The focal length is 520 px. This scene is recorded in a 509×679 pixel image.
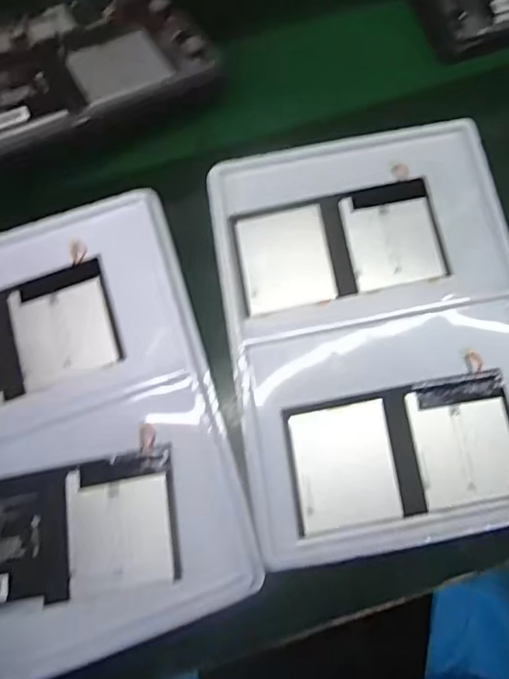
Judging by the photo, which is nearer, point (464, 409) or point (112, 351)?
point (464, 409)

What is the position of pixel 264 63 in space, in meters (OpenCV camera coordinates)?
(0.010, -0.292, 0.507)

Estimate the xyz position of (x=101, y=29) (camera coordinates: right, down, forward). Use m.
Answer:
(-0.136, -0.278, 0.441)

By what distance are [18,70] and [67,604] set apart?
1.349 ft

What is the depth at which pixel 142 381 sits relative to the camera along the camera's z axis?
0.43 m

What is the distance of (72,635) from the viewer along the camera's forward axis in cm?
41.8

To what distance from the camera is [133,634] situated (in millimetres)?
413

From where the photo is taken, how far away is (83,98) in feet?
1.34

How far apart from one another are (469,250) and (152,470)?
306mm

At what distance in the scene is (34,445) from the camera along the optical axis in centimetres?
43.7

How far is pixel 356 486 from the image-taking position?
0.41 m

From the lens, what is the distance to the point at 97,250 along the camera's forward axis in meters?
0.45

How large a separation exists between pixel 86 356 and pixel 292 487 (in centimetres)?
19.2

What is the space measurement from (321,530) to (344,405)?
89 millimetres

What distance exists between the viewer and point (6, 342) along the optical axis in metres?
0.45

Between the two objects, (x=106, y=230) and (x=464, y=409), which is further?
(x=106, y=230)

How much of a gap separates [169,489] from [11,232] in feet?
0.80

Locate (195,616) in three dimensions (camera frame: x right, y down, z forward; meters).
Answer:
(-0.037, 0.187, 0.412)

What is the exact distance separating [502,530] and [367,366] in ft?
0.50

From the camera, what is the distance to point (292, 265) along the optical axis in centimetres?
43.3

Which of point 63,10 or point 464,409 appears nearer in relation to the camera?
point 464,409
